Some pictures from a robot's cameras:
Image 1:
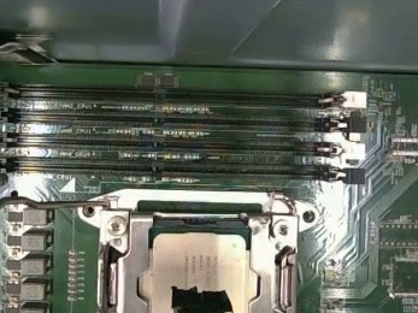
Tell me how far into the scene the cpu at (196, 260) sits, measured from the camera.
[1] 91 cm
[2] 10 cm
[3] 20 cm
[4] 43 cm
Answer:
3
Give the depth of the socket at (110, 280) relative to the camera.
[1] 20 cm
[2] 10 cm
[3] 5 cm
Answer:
1
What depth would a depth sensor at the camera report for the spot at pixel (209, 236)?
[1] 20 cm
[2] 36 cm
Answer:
1
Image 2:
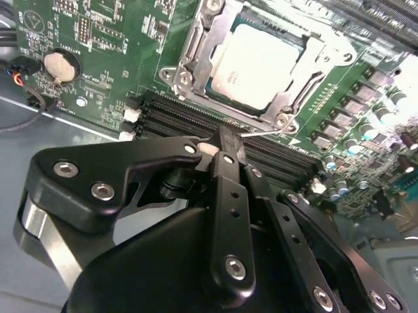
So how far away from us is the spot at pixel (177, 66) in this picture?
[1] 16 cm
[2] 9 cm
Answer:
1
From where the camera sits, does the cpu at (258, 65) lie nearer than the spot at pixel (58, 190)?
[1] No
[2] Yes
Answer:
1
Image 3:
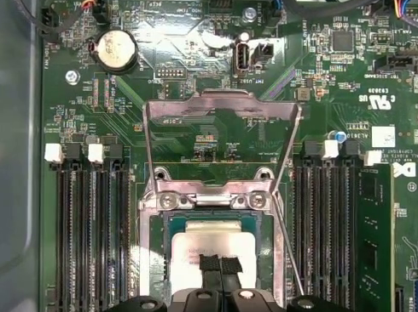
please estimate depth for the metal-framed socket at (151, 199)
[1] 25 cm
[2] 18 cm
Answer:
2
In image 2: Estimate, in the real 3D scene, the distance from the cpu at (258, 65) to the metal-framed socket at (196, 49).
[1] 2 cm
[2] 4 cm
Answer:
2
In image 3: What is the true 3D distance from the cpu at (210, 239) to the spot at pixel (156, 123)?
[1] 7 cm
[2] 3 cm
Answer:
1
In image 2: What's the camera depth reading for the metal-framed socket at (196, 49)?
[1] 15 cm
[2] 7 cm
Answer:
1
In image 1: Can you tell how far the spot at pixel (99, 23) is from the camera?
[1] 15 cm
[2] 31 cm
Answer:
1
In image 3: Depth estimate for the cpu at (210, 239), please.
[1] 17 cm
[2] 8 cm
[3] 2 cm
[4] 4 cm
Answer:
1
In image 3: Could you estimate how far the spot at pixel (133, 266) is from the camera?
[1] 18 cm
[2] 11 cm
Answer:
1
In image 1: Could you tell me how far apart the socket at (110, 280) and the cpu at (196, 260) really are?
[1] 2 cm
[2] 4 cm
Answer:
2
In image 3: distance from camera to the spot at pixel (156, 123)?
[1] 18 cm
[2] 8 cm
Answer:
1
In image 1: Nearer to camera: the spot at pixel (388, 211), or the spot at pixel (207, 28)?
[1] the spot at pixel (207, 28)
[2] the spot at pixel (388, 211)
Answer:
1
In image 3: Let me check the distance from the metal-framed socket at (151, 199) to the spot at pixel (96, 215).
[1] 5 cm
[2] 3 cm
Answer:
2
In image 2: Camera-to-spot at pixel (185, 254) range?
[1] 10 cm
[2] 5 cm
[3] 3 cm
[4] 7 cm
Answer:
4
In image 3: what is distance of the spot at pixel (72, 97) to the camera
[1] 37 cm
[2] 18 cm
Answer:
2
